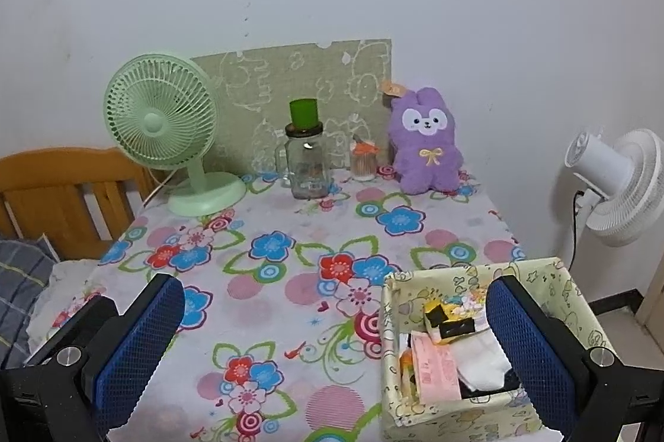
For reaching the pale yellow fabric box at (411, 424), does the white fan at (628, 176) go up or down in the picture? down
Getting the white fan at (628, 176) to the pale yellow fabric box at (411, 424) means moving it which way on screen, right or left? left
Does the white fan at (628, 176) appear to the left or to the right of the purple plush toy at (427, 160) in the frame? right
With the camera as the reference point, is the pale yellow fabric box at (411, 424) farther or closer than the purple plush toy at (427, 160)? closer
